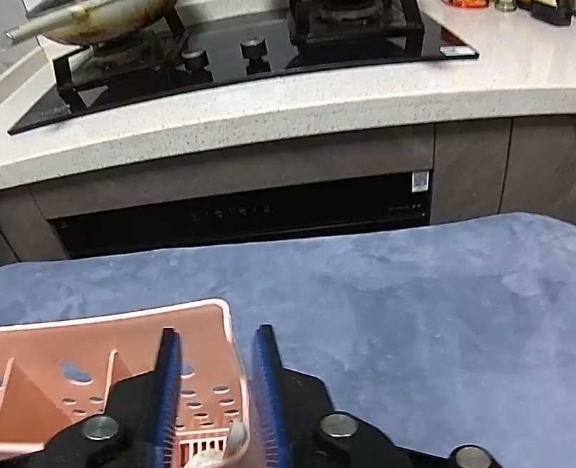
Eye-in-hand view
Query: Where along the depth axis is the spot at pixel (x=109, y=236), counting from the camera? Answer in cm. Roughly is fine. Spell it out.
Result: Sixty-six centimetres
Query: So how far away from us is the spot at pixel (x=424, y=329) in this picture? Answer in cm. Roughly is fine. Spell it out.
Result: Thirty-three centimetres
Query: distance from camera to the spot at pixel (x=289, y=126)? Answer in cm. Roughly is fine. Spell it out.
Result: Fifty-three centimetres
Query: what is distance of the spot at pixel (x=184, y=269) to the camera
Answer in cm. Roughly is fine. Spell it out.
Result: Forty-one centimetres
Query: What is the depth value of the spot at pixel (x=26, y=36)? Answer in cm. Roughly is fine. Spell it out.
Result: Forty-five centimetres
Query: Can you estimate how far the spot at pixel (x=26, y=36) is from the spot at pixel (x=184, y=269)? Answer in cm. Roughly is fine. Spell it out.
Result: Thirty-seven centimetres
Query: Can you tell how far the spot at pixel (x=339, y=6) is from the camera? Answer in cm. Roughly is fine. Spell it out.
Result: Seventy-one centimetres
